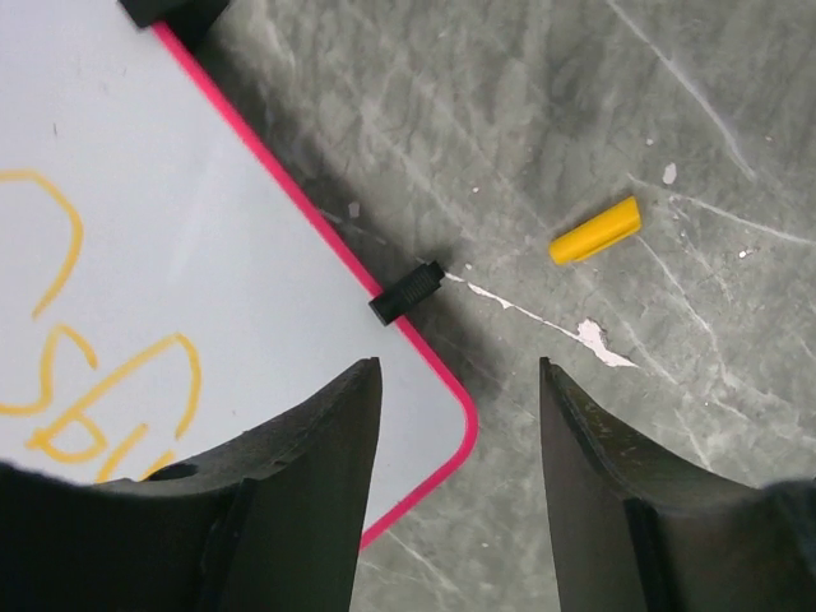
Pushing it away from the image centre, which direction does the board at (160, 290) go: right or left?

left

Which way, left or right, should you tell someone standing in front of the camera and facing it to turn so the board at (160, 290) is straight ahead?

right

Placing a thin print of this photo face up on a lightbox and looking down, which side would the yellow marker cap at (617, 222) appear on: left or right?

right

